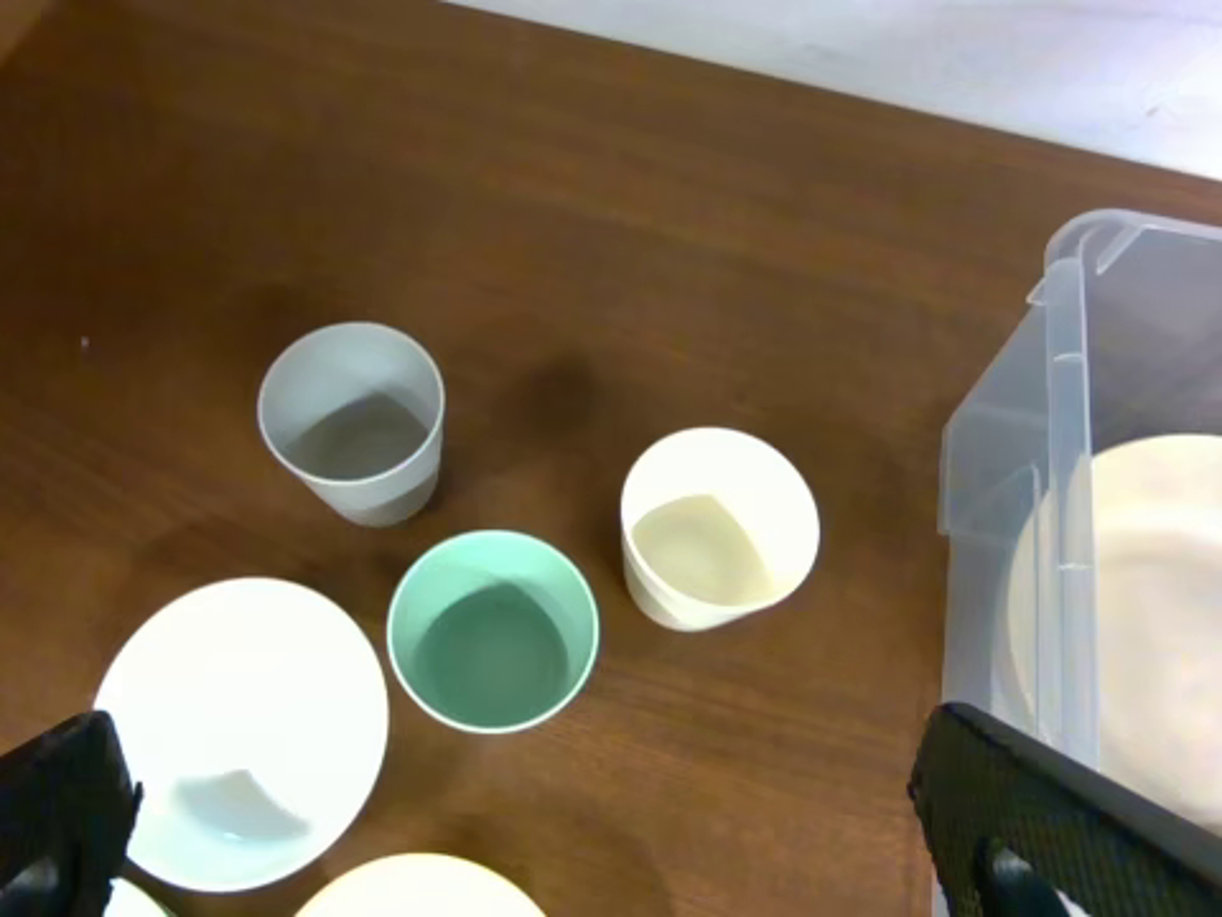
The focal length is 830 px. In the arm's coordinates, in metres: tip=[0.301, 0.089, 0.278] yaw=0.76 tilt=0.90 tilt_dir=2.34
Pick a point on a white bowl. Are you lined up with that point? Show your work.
White bowl: at (243, 691)
Where the gripper would land if lowered vertically: (530, 823)
Gap right in the picture: about -0.133 m
Gap up in the picture: about 0.053 m
Picture right, in the arm's axes = (cos(yaw), sin(yaw)) = (cos(0.76), sin(0.76)) = (0.725, 0.689)
Picture up, in the arm's axes = (-sin(yaw), cos(yaw)) = (-0.689, 0.725)
Move = gap right * picture right + gap up * picture up = -0.133 * (0.725, 0.689) + 0.053 * (-0.689, 0.725) = (-0.133, -0.053) m
Target = tip + move = (0.301, 0.089) + (-0.133, -0.053) = (0.168, 0.036) m
Distance to move = sqrt((-0.133)^2 + (-0.053)^2) = 0.143 m
Lined up (within 0.02 m)? 0.143 >= 0.02, so no
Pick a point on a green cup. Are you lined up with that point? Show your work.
Green cup: at (492, 615)
Where the gripper would land if lowered vertically: (530, 823)
Gap right in the picture: about -0.019 m
Gap up in the picture: about 0.089 m
Picture right, in the arm's axes = (cos(yaw), sin(yaw)) = (cos(0.76), sin(0.76)) = (0.725, 0.689)
Picture up, in the arm's axes = (-sin(yaw), cos(yaw)) = (-0.689, 0.725)
Move = gap right * picture right + gap up * picture up = -0.019 * (0.725, 0.689) + 0.089 * (-0.689, 0.725) = (-0.075, 0.051) m
Target = tip + move = (0.301, 0.089) + (-0.075, 0.051) = (0.226, 0.140) m
Distance to move = sqrt((-0.075)^2 + 0.051^2) = 0.091 m
Lined up (within 0.02 m)? 0.091 >= 0.02, so no
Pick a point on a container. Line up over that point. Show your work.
Container: at (1177, 340)
Where the gripper would land if lowered vertically: (530, 823)
Gap right in the picture: about 0.284 m
Gap up in the picture: about 0.195 m
Picture right, in the arm's axes = (cos(yaw), sin(yaw)) = (cos(0.76), sin(0.76)) = (0.725, 0.689)
Picture up, in the arm's axes = (-sin(yaw), cos(yaw)) = (-0.689, 0.725)
Move = gap right * picture right + gap up * picture up = 0.284 * (0.725, 0.689) + 0.195 * (-0.689, 0.725) = (0.072, 0.337) m
Target = tip + move = (0.301, 0.089) + (0.072, 0.337) = (0.373, 0.426) m
Distance to move = sqrt(0.072^2 + 0.337^2) = 0.345 m
Already lined up (within 0.02 m)? 0.345 >= 0.02, so no
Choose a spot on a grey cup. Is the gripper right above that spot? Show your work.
Grey cup: at (352, 396)
Where the gripper would land if lowered vertically: (530, 823)
Gap right in the picture: about -0.089 m
Gap up in the picture: about 0.187 m
Picture right, in the arm's axes = (cos(yaw), sin(yaw)) = (cos(0.76), sin(0.76)) = (0.725, 0.689)
Picture up, in the arm's axes = (-sin(yaw), cos(yaw)) = (-0.689, 0.725)
Move = gap right * picture right + gap up * picture up = -0.089 * (0.725, 0.689) + 0.187 * (-0.689, 0.725) = (-0.193, 0.074) m
Target = tip + move = (0.301, 0.089) + (-0.193, 0.074) = (0.108, 0.163) m
Distance to move = sqrt((-0.193)^2 + 0.074^2) = 0.207 m
Lined up (within 0.02 m)? 0.207 >= 0.02, so no
